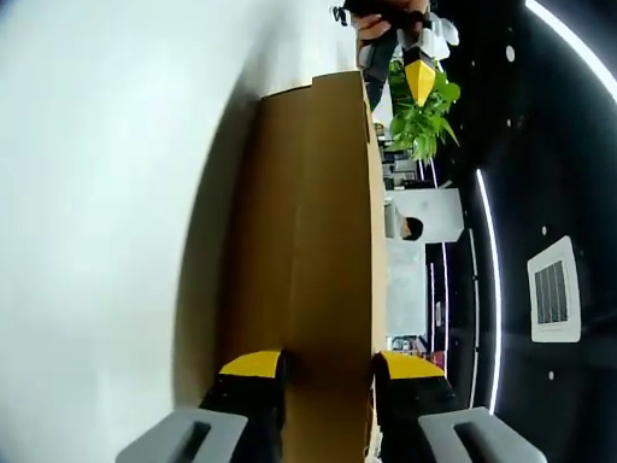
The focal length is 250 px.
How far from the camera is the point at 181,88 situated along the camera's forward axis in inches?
4.90

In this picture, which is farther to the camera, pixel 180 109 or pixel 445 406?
pixel 180 109

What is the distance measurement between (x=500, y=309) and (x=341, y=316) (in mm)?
4344

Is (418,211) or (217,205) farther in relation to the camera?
(418,211)

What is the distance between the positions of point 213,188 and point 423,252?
113.6 centimetres

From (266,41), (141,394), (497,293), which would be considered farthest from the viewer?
(497,293)

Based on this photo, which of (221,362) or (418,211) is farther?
(418,211)

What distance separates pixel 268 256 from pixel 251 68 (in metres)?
0.179

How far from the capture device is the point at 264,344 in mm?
122

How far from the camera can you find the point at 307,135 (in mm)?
148

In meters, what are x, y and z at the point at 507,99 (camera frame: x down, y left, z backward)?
(-1.872, -2.721, -2.340)

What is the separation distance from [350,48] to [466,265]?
16.555 ft

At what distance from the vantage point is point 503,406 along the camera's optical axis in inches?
90.58

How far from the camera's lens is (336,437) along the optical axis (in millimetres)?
87

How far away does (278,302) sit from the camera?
0.128 meters

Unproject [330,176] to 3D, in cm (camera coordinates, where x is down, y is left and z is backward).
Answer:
(-2.9, -1.2, -13.3)

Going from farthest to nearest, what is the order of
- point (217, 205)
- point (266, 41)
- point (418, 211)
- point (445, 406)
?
point (418, 211), point (266, 41), point (217, 205), point (445, 406)

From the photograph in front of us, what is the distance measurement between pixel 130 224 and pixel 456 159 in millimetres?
5479

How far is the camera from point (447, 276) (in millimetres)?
4817

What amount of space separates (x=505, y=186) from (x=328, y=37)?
379.1cm

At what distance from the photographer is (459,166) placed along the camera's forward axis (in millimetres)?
4419

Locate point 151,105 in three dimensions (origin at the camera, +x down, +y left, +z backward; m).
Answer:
(-0.068, 0.085, -0.105)

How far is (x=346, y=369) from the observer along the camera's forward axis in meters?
0.098
